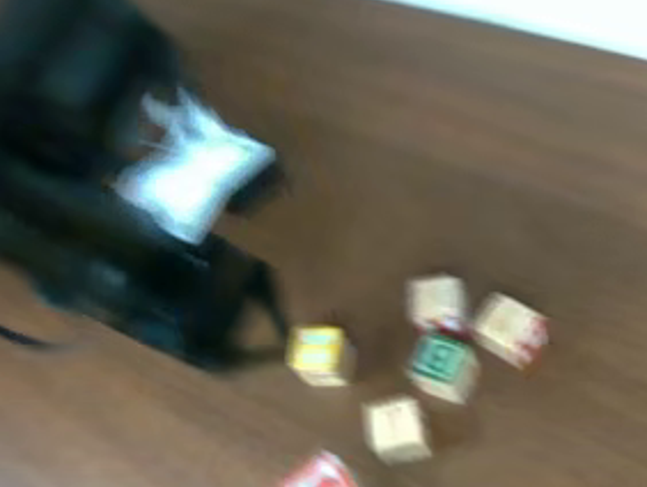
The width of the yellow-faced cube seen at (322, 352) is 4 centimetres.
The yellow-faced cube seen at (322, 352) has a depth from the camera of 50 centimetres.
